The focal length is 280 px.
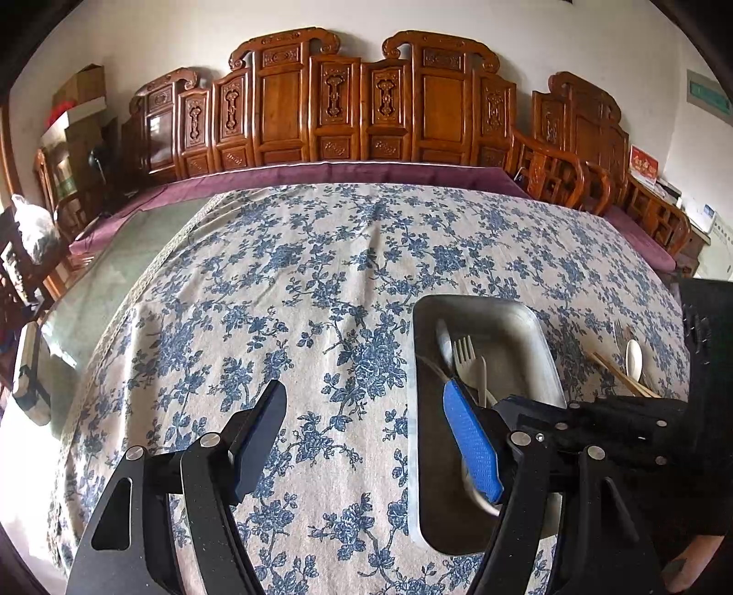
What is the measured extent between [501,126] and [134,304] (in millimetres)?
1421

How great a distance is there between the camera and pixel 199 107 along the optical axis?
926mm

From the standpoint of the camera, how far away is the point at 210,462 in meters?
0.063

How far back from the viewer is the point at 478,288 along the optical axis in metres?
0.339

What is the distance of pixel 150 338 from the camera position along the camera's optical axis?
10.71 inches

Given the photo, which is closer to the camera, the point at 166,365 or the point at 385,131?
the point at 166,365

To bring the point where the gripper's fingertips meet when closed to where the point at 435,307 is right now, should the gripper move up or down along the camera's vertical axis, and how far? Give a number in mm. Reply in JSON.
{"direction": "up", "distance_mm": 38}

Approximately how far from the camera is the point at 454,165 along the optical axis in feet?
3.526

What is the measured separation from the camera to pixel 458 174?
38.29 inches

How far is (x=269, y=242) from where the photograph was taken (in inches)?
16.21

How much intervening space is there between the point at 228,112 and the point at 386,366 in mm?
1378

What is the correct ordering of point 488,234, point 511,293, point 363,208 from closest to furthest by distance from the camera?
point 511,293 → point 488,234 → point 363,208

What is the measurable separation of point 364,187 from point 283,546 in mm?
609

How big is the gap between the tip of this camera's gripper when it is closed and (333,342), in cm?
15.2

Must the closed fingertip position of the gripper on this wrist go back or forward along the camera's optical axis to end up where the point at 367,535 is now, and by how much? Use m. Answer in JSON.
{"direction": "forward", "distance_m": 0.025}

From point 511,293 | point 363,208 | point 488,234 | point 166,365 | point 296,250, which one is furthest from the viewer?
point 363,208

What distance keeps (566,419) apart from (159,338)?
396 millimetres

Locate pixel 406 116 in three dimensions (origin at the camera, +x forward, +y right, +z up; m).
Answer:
(0.980, 0.172, 0.832)

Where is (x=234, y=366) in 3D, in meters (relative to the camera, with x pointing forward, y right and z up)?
(0.256, -0.131, -0.055)

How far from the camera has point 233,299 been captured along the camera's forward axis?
32.3cm

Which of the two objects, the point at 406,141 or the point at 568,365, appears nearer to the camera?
the point at 568,365

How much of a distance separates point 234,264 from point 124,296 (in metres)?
0.208

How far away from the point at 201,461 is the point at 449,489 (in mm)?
186

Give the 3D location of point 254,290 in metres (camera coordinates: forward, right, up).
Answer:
(0.334, -0.139, 0.026)

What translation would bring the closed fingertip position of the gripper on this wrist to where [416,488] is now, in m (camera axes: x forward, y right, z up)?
(0.006, 0.029, -0.066)

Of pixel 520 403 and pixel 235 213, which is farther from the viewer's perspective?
pixel 235 213

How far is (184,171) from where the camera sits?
1.098 metres
